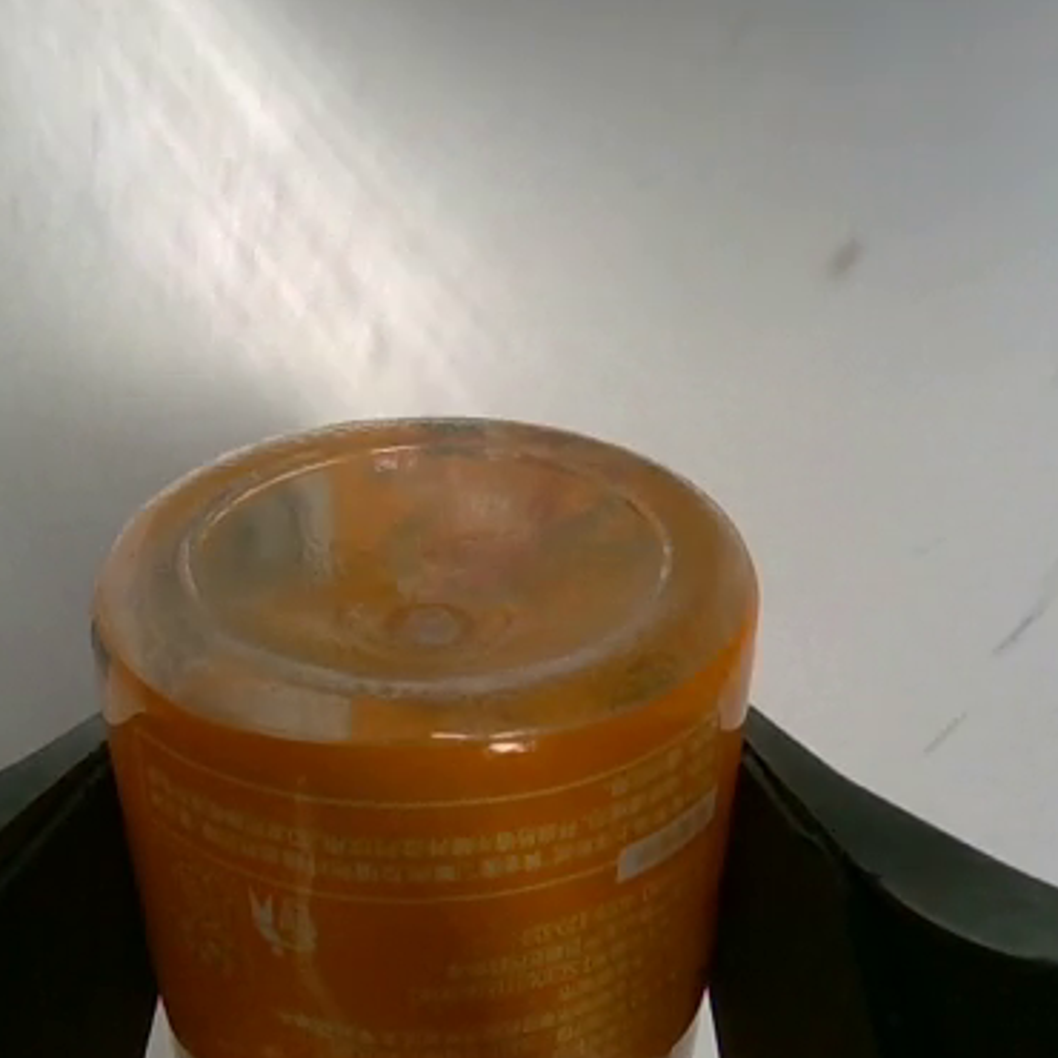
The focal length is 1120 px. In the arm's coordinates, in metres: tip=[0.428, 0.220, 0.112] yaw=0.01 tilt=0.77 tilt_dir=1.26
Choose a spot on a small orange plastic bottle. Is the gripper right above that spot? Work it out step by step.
Small orange plastic bottle: at (433, 816)
Where the gripper would land: (442, 699)
Offset right in the image ≈ -0.017 m
Offset up in the image ≈ 0.008 m (measured in the arm's xy plane; from this camera angle, the point appears below the landing spot)
Image right, in the arm's axes = (cos(yaw), sin(yaw)) = (cos(0.01), sin(0.01)) = (1.000, 0.010)
Image up, in the arm's axes = (-sin(yaw), cos(yaw)) = (-0.010, 1.000)
Move = offset right × image right + offset up × image up = -0.017 × (1.000, 0.010) + 0.008 × (-0.010, 1.000) = (-0.017, 0.008) m
Target = tip + move = (0.428, 0.220) + (-0.017, 0.008) = (0.411, 0.228) m
Length of the move = √((-0.017)² + 0.008²) = 0.019 m
Lined up (within 0.02 m)? 0.019 < 0.02, so yes
